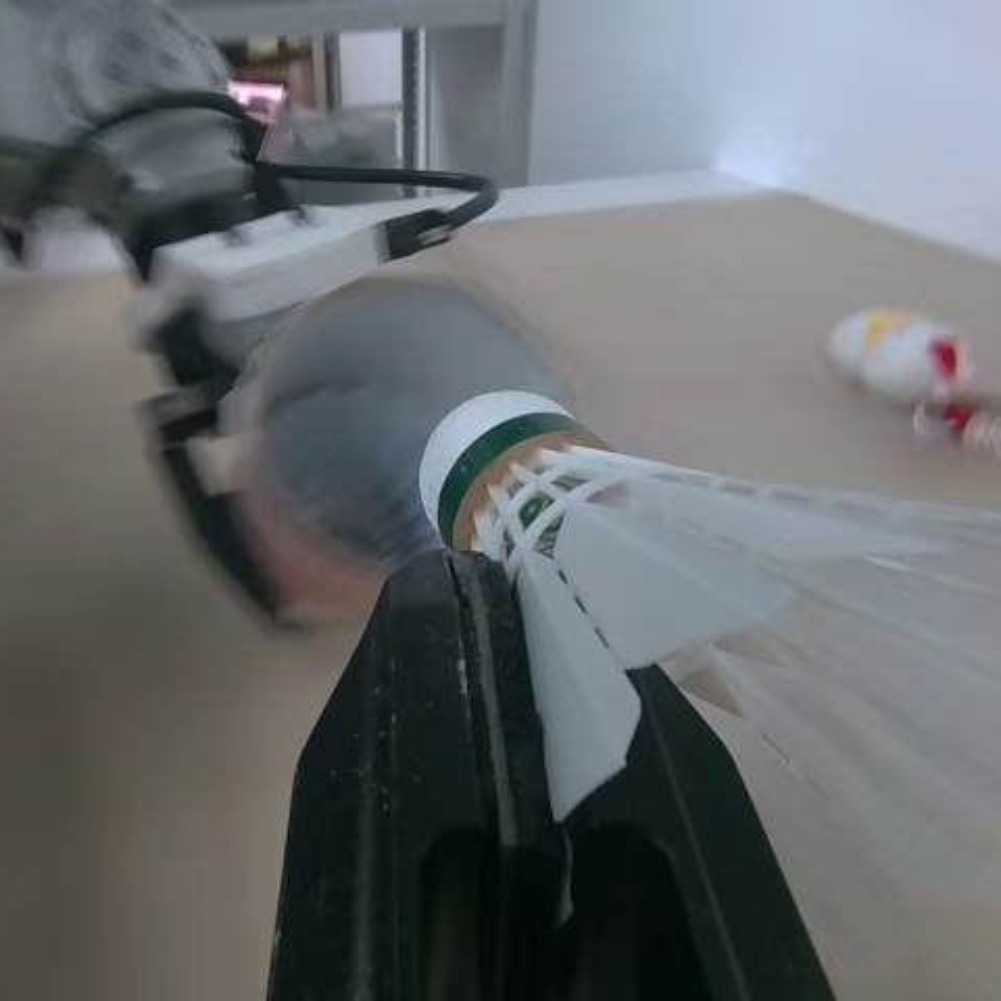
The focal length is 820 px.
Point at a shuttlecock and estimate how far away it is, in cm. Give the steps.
Location: (901, 355)
Opposite edges: (830, 336), (971, 376)
Apparent span = sqrt((971 - 830)^2 + (376 - 336)^2) = 147 px
True span: about 6.9 cm
Depth = focal length * true span / apparent span = 820 * 6.9 / 147 = 38.5 cm
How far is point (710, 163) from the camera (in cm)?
85.1
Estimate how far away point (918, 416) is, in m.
0.395
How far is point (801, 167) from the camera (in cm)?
74.9
